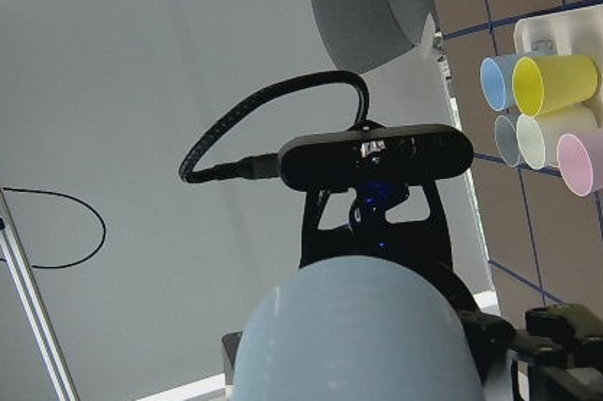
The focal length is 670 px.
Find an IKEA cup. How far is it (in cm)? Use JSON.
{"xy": [548, 84], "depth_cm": 82.8}
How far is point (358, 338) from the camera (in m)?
0.143
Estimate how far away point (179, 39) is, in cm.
232.0
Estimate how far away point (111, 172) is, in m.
2.404
